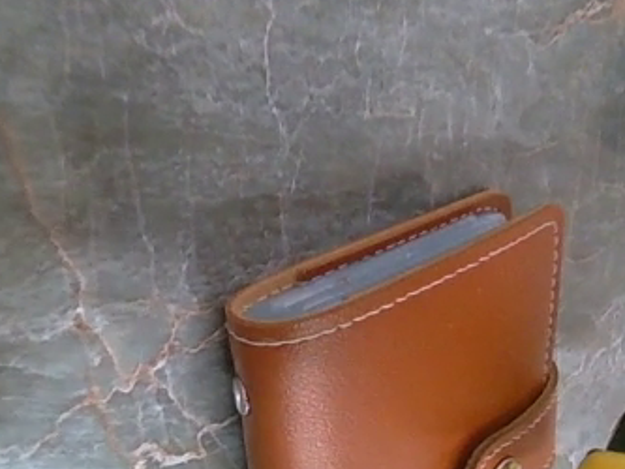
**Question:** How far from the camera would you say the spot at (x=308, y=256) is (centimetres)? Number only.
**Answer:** 13.4

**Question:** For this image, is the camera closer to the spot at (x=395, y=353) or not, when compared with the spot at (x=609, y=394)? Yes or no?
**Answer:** Yes

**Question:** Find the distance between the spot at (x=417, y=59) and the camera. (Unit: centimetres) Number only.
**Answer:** 14.0

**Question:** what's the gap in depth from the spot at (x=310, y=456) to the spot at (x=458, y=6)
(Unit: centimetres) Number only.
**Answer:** 2.3

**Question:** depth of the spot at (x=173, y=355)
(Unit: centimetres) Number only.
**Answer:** 11.9

